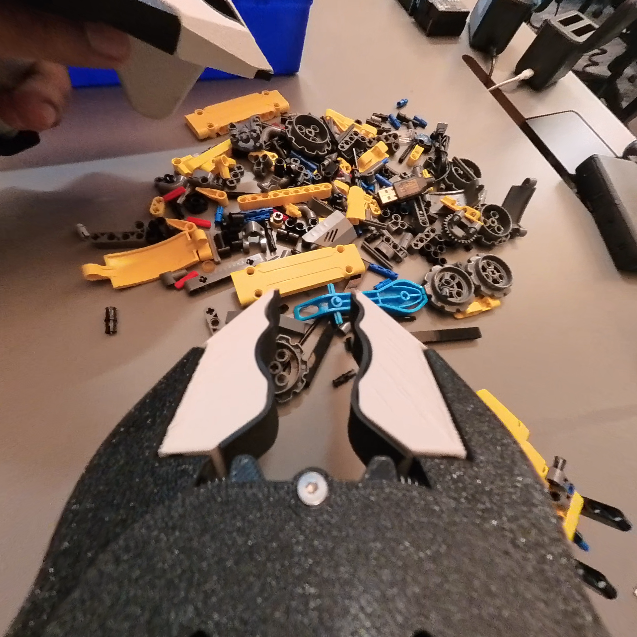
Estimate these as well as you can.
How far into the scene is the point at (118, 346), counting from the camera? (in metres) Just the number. 0.156
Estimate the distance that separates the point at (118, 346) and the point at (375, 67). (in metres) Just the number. 0.374
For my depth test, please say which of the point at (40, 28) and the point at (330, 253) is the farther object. point at (330, 253)
